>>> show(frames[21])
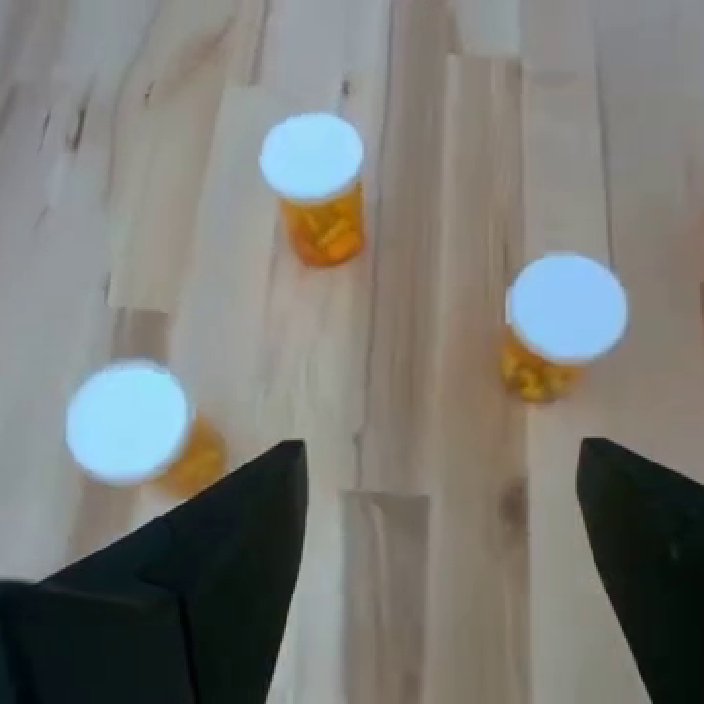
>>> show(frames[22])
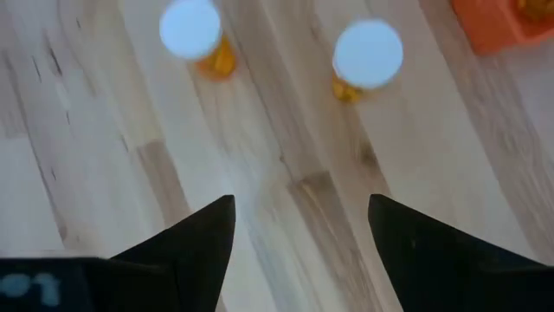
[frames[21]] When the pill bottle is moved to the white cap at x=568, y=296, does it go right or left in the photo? right
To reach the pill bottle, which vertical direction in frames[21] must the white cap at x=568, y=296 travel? up
